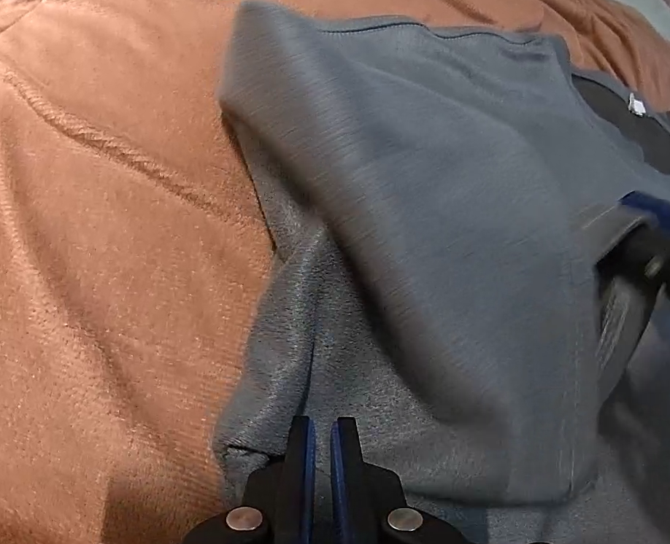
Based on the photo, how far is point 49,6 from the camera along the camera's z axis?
175 millimetres

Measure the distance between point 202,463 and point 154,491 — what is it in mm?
14

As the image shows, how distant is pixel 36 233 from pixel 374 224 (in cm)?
10.3

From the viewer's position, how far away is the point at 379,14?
0.23 m

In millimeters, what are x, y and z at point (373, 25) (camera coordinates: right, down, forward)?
(22, -135, 218)

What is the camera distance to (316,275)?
0.12m

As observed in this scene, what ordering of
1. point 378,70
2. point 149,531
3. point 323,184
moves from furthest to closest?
point 378,70 > point 323,184 > point 149,531

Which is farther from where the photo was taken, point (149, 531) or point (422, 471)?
point (422, 471)

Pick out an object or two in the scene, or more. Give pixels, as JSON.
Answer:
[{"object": "grey T-shirt", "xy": [427, 187]}]

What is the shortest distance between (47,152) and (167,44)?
81 mm

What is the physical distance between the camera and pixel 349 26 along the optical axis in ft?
0.69

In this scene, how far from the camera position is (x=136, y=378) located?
4.15 inches

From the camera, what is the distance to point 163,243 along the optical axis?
12.8 cm

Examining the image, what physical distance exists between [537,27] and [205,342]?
1.092 ft

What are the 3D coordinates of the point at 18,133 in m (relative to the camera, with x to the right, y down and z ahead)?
(-0.117, -0.055, 0.132)

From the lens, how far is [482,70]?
230 millimetres

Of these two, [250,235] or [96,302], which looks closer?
[96,302]

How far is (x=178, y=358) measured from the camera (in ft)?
0.37
